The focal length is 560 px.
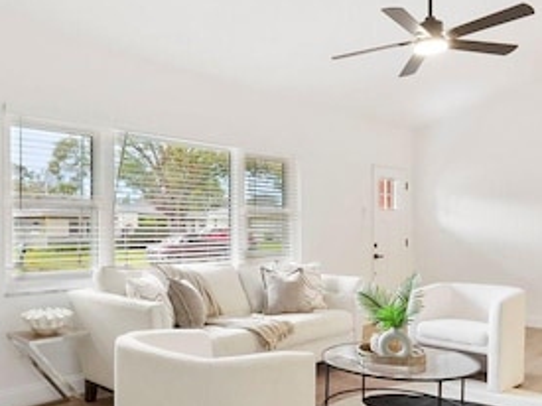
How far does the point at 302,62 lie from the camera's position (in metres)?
5.00

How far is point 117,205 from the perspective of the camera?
4.14m

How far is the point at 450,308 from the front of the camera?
479 cm

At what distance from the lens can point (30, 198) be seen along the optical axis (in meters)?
3.62

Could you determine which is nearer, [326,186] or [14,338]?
[14,338]

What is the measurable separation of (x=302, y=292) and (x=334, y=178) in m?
2.19

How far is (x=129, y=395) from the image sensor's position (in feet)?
6.95

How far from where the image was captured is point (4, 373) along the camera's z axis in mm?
3355

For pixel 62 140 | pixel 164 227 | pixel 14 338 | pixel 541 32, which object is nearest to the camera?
pixel 14 338

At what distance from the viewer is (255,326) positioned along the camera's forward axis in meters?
3.67

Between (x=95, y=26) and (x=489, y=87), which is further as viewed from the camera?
(x=489, y=87)

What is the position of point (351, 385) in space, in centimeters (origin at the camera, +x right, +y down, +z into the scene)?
(58, 136, 412)

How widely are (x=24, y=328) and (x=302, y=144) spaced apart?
344cm

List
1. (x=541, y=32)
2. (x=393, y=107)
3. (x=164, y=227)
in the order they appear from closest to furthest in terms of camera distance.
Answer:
1. (x=164, y=227)
2. (x=541, y=32)
3. (x=393, y=107)

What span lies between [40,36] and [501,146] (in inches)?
215

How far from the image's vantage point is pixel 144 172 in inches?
172

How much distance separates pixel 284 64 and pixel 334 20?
70cm

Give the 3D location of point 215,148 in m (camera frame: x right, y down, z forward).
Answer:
(-0.52, -0.48, 5.02)

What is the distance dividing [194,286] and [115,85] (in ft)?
5.33

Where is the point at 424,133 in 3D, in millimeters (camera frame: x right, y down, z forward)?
(1990, -900, 7664)

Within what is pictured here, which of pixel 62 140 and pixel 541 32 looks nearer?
pixel 62 140

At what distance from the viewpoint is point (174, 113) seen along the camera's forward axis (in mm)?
4608

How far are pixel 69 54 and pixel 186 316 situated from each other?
6.62ft
